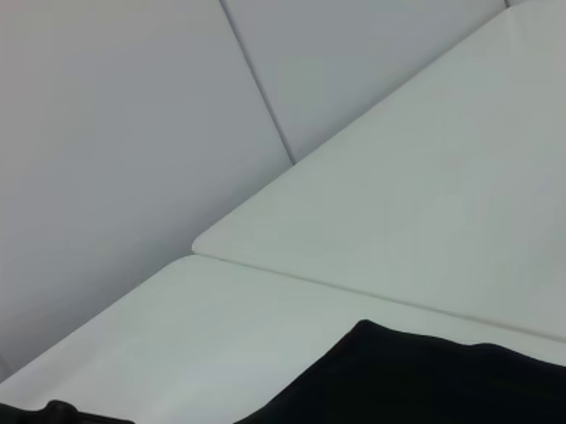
closer to viewer the spot at (384, 295) vs the spot at (509, 60)	spot at (384, 295)
the spot at (232, 199) distance to camera (inches)	40
real distance the spot at (384, 295) to the spot at (509, 60) (inches)	18
the spot at (116, 396) range from camera (inches)	28
